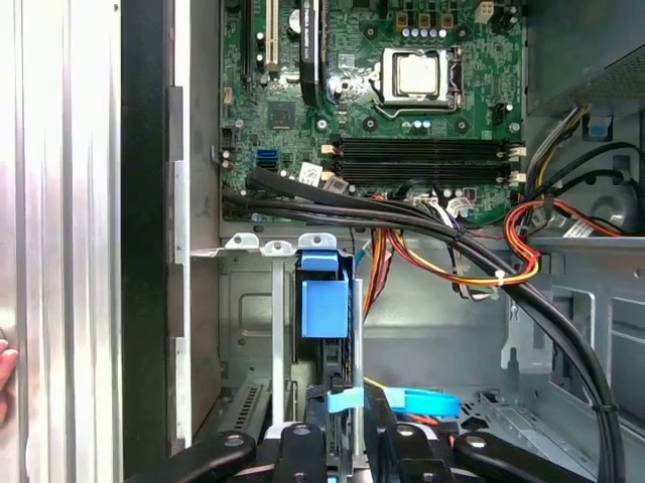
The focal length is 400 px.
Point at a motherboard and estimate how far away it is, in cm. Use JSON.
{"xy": [357, 98], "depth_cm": 32.1}
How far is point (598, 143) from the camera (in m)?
0.335
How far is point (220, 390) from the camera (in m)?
0.317
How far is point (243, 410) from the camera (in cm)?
27.7
